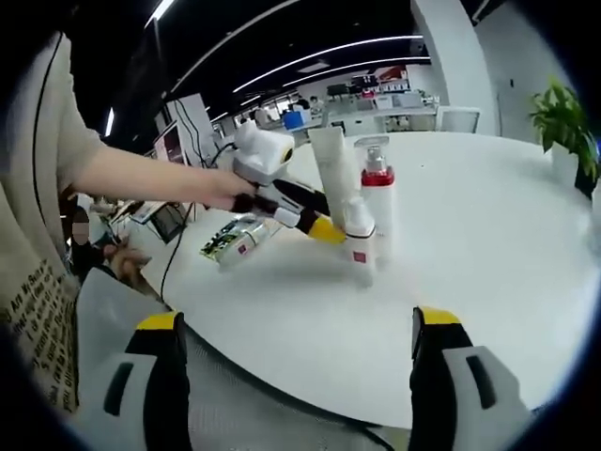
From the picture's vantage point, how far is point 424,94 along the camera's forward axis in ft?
10.383

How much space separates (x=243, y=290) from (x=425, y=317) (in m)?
0.278

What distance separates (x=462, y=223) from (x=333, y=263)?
9.60 inches

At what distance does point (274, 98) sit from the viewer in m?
4.496

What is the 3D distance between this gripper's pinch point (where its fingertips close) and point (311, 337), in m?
0.105

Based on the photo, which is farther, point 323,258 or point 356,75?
point 356,75

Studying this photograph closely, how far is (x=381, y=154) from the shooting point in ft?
0.628

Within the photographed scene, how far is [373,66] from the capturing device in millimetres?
3525

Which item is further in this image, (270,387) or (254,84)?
(254,84)

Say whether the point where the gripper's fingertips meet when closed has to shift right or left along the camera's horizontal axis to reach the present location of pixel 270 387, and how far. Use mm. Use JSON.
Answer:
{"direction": "left", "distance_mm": 41}

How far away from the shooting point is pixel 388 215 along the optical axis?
0.717 ft

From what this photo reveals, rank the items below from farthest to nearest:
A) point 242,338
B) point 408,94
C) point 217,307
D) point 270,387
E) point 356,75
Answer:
1. point 356,75
2. point 408,94
3. point 217,307
4. point 242,338
5. point 270,387

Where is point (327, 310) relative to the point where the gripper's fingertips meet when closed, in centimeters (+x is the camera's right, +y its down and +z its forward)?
(2.5, 5.0, 10.1)

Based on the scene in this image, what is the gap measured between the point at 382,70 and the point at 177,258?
5.453 m

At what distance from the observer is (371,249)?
8.19 inches

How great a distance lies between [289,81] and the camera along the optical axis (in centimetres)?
418.5

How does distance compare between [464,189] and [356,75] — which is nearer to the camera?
[464,189]

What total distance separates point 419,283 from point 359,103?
14.156 feet

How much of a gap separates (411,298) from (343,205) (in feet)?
0.483

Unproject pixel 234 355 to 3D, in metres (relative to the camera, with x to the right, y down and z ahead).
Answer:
(-0.081, 0.165, 0.202)

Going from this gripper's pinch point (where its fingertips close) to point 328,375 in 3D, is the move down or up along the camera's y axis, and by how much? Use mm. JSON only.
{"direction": "down", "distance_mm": 97}

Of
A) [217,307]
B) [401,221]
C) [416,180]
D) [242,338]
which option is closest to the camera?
[242,338]

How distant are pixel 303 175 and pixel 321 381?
0.627 metres

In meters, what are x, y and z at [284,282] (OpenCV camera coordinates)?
(-0.021, 0.087, 0.292)

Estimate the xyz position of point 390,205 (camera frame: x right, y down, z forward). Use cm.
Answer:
(10.7, -2.3, 21.2)

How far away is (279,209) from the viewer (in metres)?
0.261

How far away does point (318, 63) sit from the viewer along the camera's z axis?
378.7cm
